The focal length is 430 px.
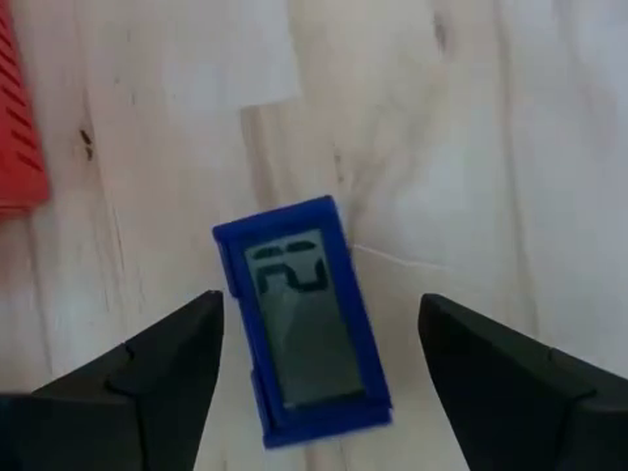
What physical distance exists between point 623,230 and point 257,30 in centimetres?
12.6

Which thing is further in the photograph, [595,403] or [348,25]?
[348,25]

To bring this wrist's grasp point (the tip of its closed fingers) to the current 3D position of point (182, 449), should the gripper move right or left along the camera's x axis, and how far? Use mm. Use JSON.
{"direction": "left", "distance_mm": 26}

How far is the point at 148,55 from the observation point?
0.457 ft

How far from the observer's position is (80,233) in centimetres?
13.5

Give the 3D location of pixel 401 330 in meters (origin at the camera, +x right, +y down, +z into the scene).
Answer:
(0.025, 0.028, 0.128)

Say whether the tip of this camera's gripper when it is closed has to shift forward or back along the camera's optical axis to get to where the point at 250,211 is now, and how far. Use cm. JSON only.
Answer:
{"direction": "forward", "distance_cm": 2.3}

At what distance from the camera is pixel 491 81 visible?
133mm

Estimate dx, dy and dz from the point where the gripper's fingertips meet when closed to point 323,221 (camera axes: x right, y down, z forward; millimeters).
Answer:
(0, -23, 8)

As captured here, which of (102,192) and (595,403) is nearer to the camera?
(595,403)

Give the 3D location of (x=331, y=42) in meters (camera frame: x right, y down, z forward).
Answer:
(0.005, -0.061, 0.136)

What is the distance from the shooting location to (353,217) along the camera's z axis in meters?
0.131

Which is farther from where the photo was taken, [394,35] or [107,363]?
[394,35]

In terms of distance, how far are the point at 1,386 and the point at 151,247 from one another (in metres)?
0.068

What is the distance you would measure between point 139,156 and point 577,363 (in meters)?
0.128

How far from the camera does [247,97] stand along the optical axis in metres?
0.136

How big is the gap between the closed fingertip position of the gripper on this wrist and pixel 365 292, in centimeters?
2.4

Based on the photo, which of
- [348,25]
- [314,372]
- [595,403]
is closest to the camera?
[595,403]

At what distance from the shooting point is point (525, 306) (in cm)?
12.7

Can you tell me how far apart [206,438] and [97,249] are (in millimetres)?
69

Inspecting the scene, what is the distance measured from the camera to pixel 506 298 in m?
0.127

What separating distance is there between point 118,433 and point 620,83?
155 mm

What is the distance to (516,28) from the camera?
0.134 meters

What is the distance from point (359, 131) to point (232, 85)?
44 millimetres

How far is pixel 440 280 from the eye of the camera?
128mm

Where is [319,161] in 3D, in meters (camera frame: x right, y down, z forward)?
(0.002, -0.023, 0.133)

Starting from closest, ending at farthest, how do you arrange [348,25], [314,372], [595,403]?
[595,403]
[314,372]
[348,25]
